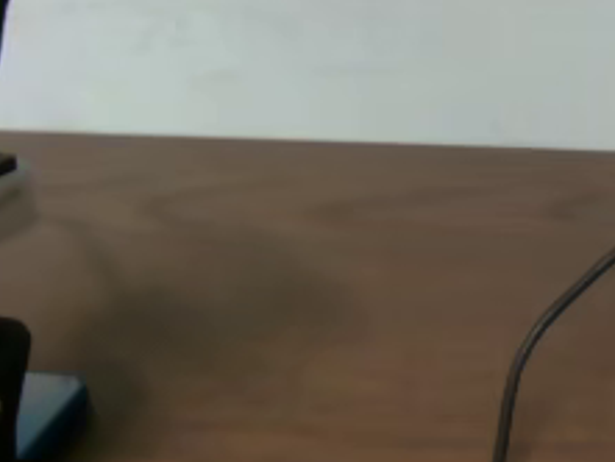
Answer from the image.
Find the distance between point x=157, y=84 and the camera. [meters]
Close to 0.654m.
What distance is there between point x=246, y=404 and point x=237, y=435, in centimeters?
About 1.9cm.
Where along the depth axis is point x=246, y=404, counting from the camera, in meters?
0.392m from the camera.
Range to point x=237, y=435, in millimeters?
375mm.
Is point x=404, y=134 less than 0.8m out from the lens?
yes
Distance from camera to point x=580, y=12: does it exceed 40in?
no
